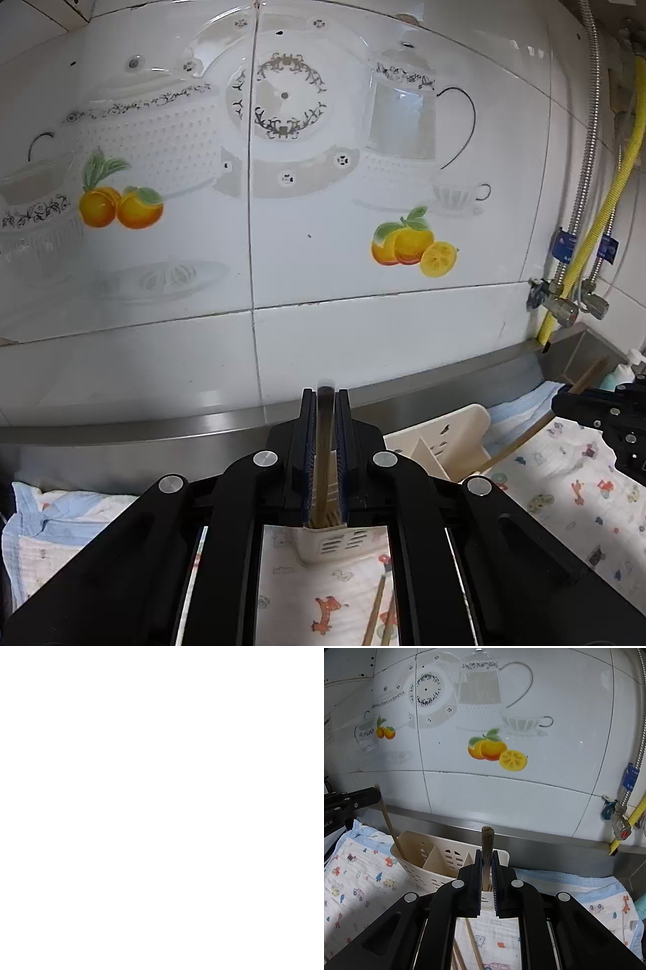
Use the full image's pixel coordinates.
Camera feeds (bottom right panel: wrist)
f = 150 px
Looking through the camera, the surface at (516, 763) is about 239 millimetres away.
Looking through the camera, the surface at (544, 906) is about 60 millimetres away.
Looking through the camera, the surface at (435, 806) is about 338 millimetres away.
